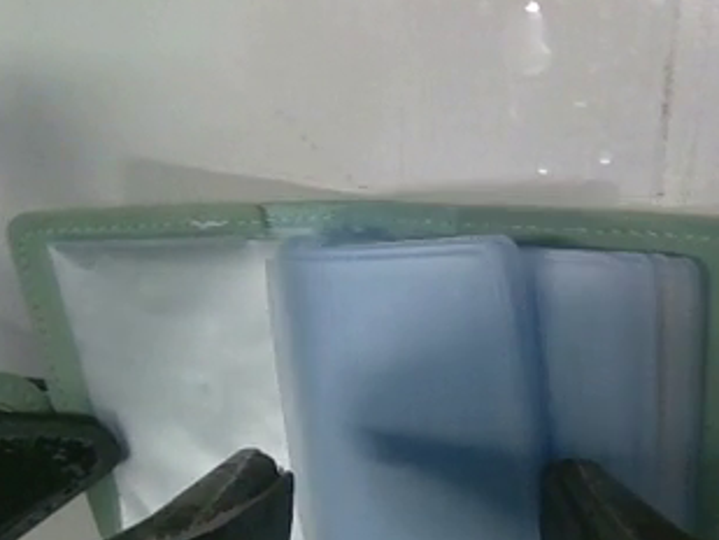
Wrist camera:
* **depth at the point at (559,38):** 146 mm
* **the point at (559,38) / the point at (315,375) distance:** 72 mm
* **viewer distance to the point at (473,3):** 154 mm
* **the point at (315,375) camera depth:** 166 mm
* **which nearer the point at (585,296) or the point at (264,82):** the point at (585,296)
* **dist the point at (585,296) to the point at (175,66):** 103 mm
